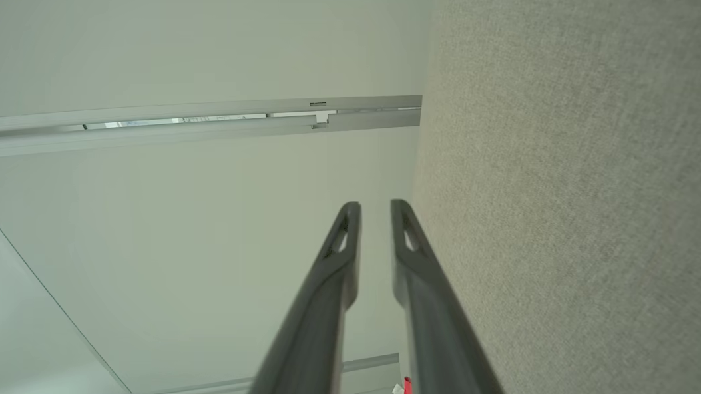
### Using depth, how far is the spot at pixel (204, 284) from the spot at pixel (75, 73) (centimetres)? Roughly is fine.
Measured in 3D, the distance from the spot at pixel (204, 284) to the spot at pixel (75, 73) is 53 centimetres.

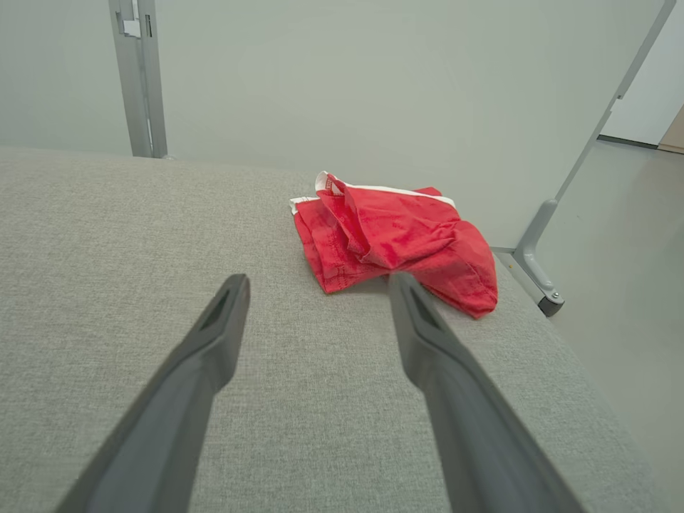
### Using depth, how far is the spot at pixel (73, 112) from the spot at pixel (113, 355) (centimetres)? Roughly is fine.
Measured in 3D, the distance from the spot at pixel (73, 112) to the spot at pixel (113, 355) is 65 centimetres.

